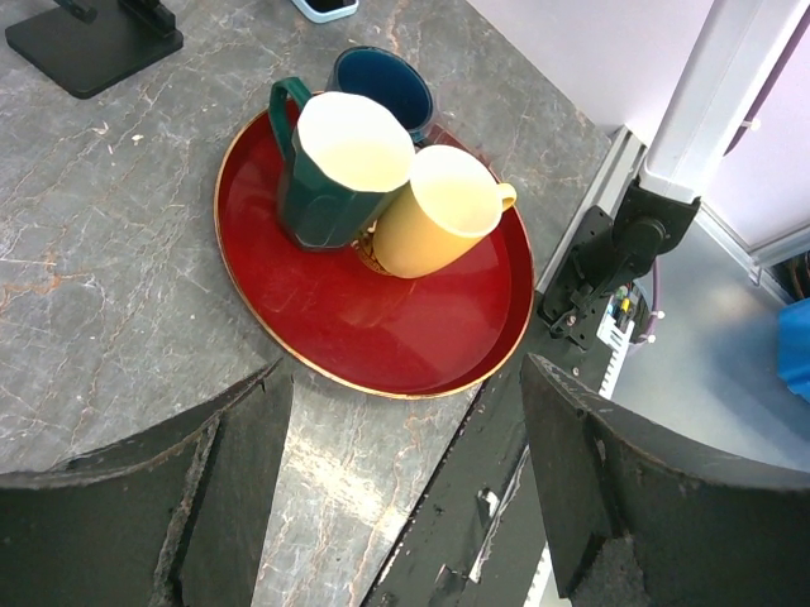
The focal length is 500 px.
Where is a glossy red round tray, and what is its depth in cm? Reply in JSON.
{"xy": [389, 335], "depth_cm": 42.0}
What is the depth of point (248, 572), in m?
0.109
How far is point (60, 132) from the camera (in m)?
0.362
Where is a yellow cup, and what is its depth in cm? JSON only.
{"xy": [451, 202], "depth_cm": 36.8}
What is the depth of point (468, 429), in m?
0.424
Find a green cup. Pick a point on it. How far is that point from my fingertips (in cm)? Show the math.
Where the fingertips would meet: pixel (406, 367), depth ≈ 14.9 cm
Green cup: pixel (347, 152), depth ≈ 32.8 cm
Forward = object depth − fingertip depth = 32.8 − 14.9 = 17.9 cm
Right of the fingertips ≈ -4.1 cm
Down from the fingertips ≈ -12.0 cm
Total distance = √(forward² + right² + down²) = √(17.9² + (-4.1)² + (-12.0)²) = 21.9 cm
